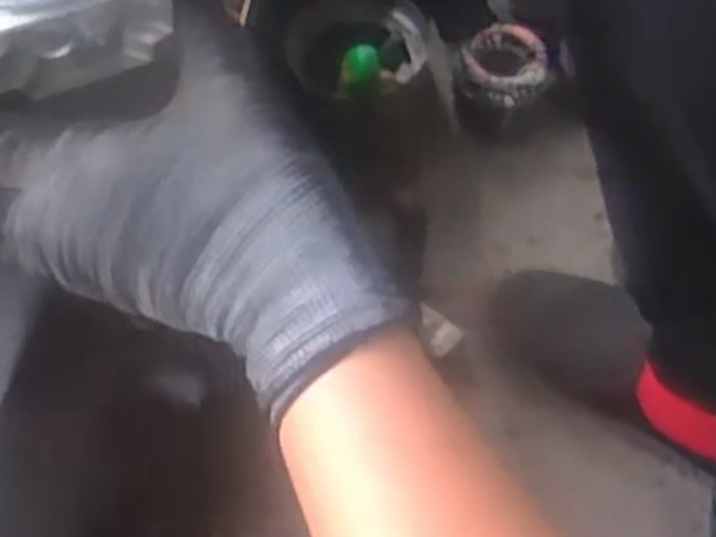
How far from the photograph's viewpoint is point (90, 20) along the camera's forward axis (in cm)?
35.3

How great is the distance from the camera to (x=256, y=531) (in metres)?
0.831

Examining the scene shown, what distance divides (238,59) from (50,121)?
6.8cm

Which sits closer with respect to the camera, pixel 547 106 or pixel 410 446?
pixel 410 446

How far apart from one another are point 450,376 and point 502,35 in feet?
1.031

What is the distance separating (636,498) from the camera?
82.0cm

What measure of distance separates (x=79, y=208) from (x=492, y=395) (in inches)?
21.95

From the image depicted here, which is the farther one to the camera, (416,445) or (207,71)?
(207,71)

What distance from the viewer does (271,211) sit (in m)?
0.340

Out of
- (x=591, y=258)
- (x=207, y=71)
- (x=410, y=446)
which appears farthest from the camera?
(x=591, y=258)

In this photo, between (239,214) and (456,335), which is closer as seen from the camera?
(239,214)

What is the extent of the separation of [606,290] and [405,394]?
22.06 inches

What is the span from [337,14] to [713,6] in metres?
0.433

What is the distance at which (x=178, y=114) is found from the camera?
1.132 ft

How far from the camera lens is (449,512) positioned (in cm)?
31.3

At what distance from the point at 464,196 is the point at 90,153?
0.648 m

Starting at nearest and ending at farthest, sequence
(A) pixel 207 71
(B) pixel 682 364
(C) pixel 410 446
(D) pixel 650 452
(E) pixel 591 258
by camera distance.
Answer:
(C) pixel 410 446
(A) pixel 207 71
(B) pixel 682 364
(D) pixel 650 452
(E) pixel 591 258

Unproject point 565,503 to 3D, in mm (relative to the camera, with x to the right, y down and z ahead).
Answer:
(151, 171, 800)

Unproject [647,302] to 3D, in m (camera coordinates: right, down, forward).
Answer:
(0.200, 0.023, 0.752)

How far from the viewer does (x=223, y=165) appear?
340 mm

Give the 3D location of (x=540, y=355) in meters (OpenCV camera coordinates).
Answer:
(0.139, 0.066, 0.828)

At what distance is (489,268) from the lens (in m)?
0.927

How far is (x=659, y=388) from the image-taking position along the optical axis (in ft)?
2.527
